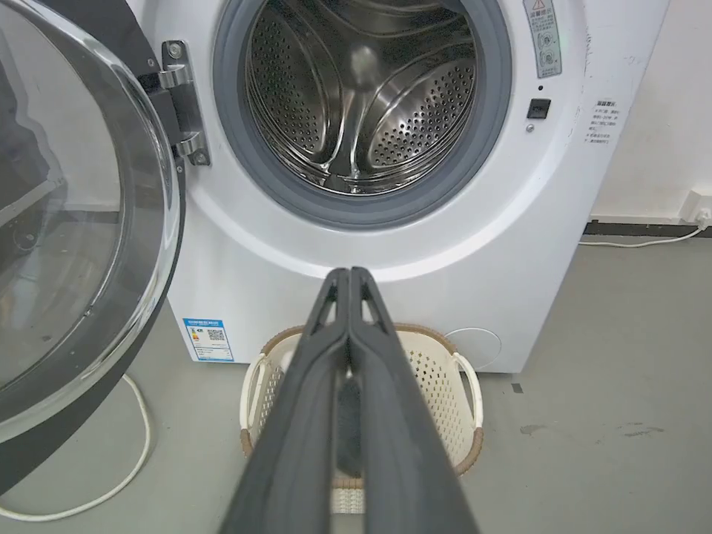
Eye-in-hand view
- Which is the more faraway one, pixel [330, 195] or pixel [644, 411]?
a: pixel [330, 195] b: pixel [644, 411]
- b
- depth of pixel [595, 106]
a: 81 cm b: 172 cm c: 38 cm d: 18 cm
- c
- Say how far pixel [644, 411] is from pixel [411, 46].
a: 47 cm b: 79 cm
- b
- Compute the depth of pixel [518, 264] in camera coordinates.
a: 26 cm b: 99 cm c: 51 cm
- c
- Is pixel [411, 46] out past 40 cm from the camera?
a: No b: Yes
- b
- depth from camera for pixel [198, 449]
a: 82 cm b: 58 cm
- b
